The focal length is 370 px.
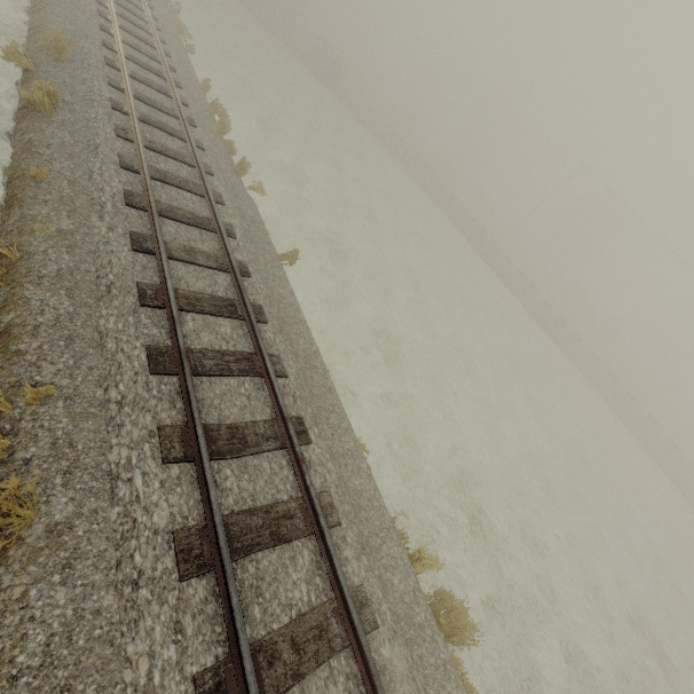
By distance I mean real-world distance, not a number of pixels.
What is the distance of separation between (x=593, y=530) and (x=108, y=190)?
59.2ft

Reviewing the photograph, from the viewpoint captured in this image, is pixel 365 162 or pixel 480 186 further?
pixel 480 186

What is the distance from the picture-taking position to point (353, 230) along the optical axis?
1887 centimetres

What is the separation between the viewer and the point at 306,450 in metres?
6.43

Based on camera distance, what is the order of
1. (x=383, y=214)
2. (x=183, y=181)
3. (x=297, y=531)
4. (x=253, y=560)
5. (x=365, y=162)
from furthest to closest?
(x=365, y=162), (x=383, y=214), (x=183, y=181), (x=297, y=531), (x=253, y=560)

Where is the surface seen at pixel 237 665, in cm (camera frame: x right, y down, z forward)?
(-117, 340, 396)

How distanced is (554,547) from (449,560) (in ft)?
16.7

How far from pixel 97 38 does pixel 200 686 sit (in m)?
17.0

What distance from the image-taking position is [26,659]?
331 centimetres

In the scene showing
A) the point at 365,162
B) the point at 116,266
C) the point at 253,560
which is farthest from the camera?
the point at 365,162

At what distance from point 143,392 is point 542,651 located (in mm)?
9961

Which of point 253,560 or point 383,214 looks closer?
point 253,560

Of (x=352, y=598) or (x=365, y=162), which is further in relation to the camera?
(x=365, y=162)

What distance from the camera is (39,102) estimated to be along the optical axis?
791cm

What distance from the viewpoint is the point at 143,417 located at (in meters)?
5.06

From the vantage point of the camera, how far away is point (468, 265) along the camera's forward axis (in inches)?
1179

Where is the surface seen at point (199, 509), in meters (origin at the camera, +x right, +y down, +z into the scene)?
(-1.91, 2.09, 4.77)

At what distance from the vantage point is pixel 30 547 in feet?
12.3

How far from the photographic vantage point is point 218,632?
13.4 feet
